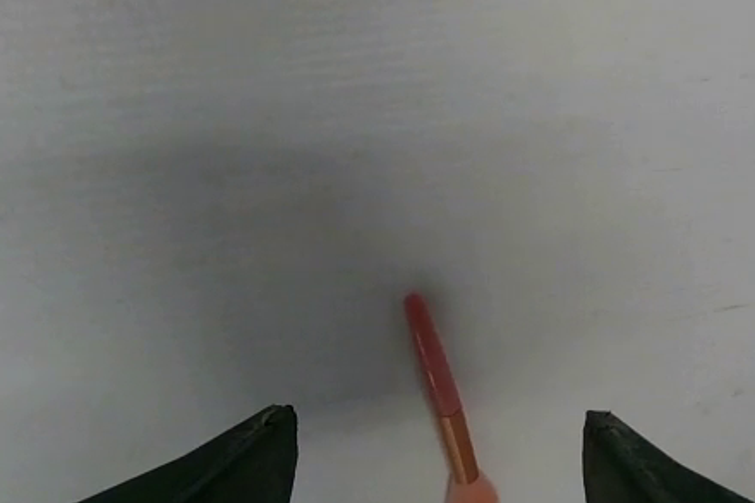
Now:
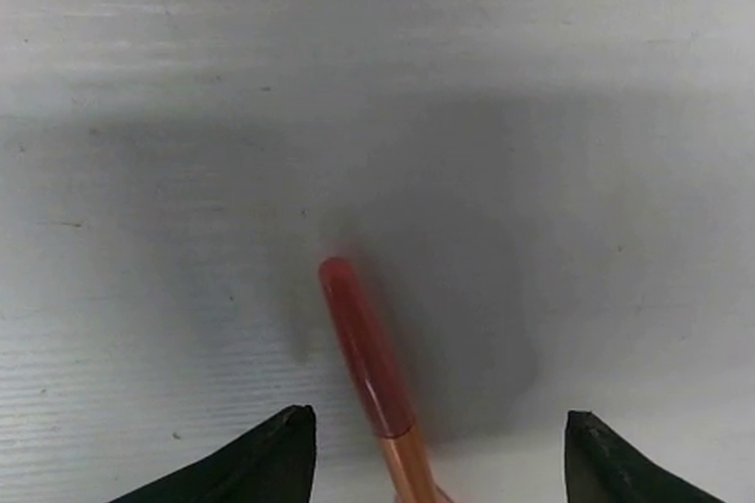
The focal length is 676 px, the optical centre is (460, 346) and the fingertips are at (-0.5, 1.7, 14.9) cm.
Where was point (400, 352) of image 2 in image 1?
[449, 352]
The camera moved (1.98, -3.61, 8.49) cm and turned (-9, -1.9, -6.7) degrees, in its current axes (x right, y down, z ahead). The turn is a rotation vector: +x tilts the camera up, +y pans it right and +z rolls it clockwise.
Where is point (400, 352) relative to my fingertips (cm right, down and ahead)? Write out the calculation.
Same point in image 1: (449, 352)
Lens distortion: small
Without the rotation = (449, 352) rotated by (9, 1.9, 6.7) degrees = (477, 245)
Disparity in y = 245 - 352 = -107 px
Pixels from centre = 245 - 346 = -101 px
Depth = (focal length * move down - pixels from centre * move ahead) / disparity = (676 * (-3.61) - (-101) * 8.49) / (-107) = (-2440.36 - (-857.49)) / (-107) = -1582.87 / (-107) = 14.8 cm
Right of the camera = (x - centre x) * depth / focal length = (400 - 460) * 14.8 / 676 = -1.3 cm
Down from the camera = (y - centre y) * depth / focal length = (352 - 346) * 14.8 / 676 = 0.1 cm
Offset = (right, down, depth) - fingertips = (-1.3, 0.1, 14.8) - (-0.5, 1.7, 14.9) = (-0.8, -1.6, -0.1) cm
Between the fingers? maybe
